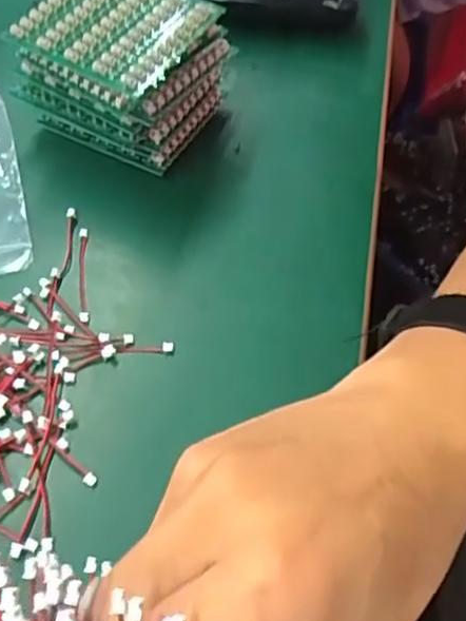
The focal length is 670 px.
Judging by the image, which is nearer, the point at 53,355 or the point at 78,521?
the point at 78,521

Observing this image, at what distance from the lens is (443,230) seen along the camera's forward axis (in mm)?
829

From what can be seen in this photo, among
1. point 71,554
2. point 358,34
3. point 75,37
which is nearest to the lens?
point 71,554

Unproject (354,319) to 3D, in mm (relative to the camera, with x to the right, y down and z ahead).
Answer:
(63, 4, 344)

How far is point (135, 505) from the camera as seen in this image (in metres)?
0.29

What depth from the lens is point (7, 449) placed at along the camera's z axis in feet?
0.97

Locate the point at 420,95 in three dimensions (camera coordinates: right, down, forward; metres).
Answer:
(0.439, -0.505, 1.515)

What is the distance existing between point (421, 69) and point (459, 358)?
1.40 metres

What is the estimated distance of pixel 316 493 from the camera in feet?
0.56

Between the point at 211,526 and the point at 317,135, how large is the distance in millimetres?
308

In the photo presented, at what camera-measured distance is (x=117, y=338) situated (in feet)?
1.07

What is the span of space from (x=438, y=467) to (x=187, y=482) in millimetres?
71

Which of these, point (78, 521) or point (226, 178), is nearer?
point (78, 521)

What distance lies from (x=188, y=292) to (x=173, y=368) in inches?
1.84

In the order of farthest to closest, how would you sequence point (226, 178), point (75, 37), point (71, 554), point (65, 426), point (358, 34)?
point (358, 34) > point (226, 178) > point (75, 37) > point (65, 426) > point (71, 554)

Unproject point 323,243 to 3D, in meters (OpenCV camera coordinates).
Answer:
(0.051, -0.039, 0.374)

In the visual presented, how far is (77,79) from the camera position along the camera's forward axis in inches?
13.37

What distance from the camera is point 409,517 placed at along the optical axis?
181 millimetres

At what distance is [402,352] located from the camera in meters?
0.23

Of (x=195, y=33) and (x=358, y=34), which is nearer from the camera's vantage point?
(x=195, y=33)

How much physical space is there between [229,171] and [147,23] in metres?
0.10

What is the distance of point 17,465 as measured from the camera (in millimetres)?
293
